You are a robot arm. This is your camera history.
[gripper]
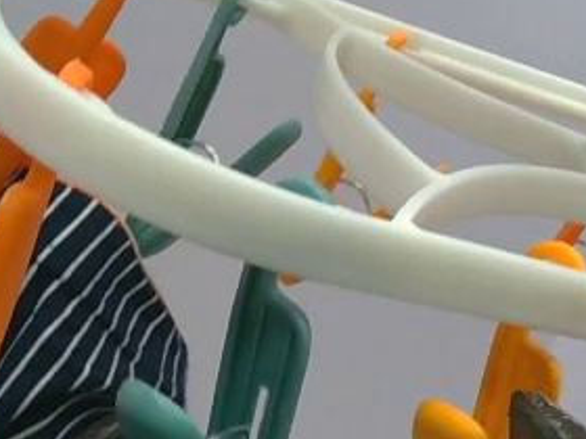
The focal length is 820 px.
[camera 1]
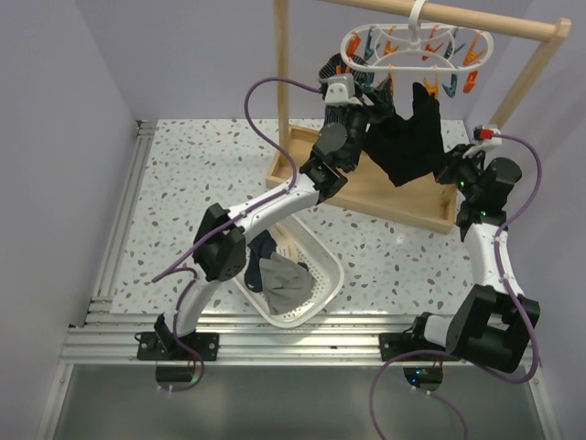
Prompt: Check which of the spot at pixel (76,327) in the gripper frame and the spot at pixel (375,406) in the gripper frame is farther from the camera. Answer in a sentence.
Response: Looking at the spot at pixel (76,327) in the gripper frame and the spot at pixel (375,406) in the gripper frame, the one further back is the spot at pixel (375,406) in the gripper frame.

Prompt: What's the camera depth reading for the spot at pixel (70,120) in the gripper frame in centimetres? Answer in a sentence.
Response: In camera coordinates, the spot at pixel (70,120) in the gripper frame has a depth of 12.2 centimetres.

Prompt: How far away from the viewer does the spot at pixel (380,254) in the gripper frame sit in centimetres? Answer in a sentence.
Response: Judging by eye, the spot at pixel (380,254) in the gripper frame is 12.6 centimetres from the camera.

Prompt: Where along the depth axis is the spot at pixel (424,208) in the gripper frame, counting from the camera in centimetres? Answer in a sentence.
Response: In camera coordinates, the spot at pixel (424,208) in the gripper frame has a depth of 14.0 centimetres.

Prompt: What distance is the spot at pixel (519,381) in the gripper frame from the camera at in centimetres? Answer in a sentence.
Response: The spot at pixel (519,381) in the gripper frame sits 15.2 centimetres from the camera.

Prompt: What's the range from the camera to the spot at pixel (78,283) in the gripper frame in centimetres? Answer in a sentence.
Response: From where the picture was taken, the spot at pixel (78,283) in the gripper frame is about 19.4 centimetres away.

